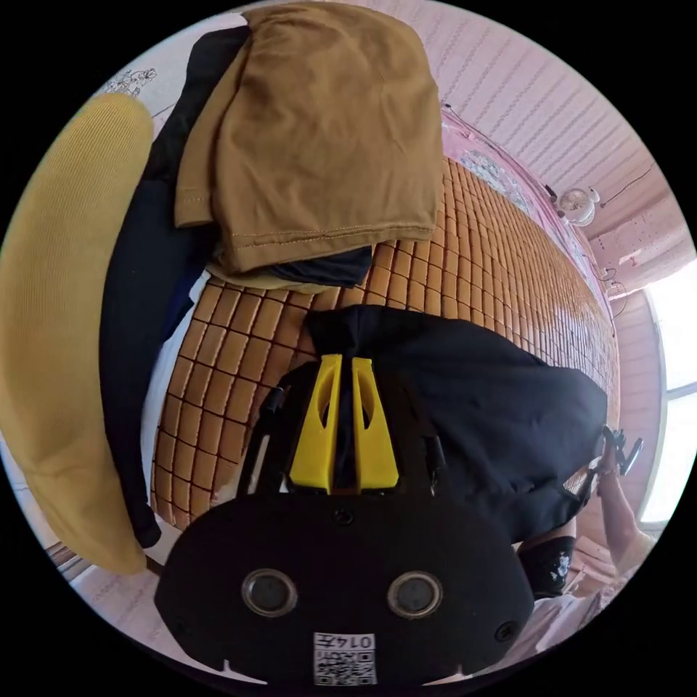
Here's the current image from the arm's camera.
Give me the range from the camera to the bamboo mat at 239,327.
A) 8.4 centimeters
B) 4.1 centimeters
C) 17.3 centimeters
C) 17.3 centimeters
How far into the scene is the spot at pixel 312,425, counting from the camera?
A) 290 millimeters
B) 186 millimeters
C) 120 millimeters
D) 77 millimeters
D) 77 millimeters
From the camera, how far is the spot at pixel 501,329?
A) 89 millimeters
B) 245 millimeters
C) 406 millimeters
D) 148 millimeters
B) 245 millimeters
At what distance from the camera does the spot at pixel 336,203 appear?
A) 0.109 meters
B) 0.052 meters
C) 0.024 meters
A) 0.109 meters
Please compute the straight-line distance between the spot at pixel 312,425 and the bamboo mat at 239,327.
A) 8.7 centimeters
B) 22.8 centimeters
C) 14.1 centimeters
C) 14.1 centimeters
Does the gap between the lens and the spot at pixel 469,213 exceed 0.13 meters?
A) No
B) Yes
B) Yes
